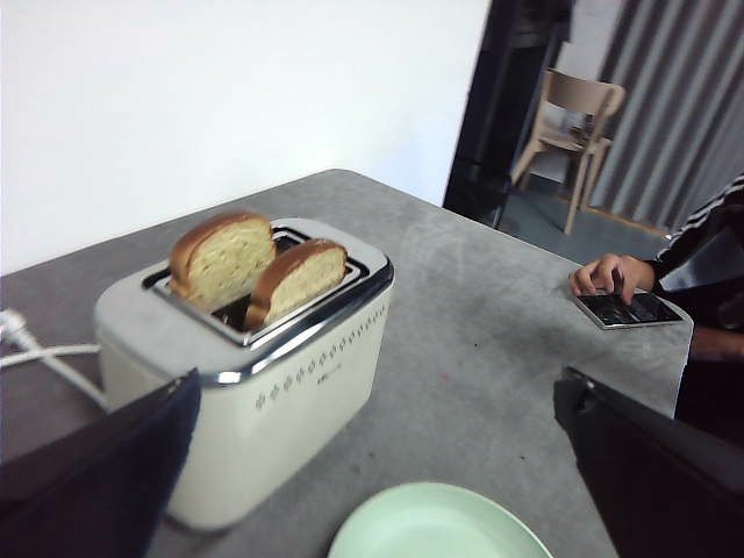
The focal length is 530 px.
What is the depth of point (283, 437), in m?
0.43
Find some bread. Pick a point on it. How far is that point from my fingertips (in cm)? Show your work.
Where the fingertips would meet: at (380, 386), depth: about 13.3 cm
Bread: at (217, 260), depth: about 43.9 cm
Ahead = object depth - fingertip depth = 43.9 - 13.3 = 30.6 cm
Right of the fingertips: about -13.5 cm
Down from the fingertips: about -4.2 cm
Straight-line distance = sqrt(ahead^2 + right^2 + down^2) = sqrt(30.6^2 + (-13.5)^2 + (-4.2)^2) = 33.7 cm
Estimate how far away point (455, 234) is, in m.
1.01
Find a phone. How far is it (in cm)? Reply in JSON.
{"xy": [606, 308], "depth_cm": 85.0}
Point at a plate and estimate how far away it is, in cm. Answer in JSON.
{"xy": [433, 520], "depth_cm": 47.1}
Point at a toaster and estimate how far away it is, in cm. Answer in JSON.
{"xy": [283, 384], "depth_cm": 39.9}
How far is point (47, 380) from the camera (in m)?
0.56
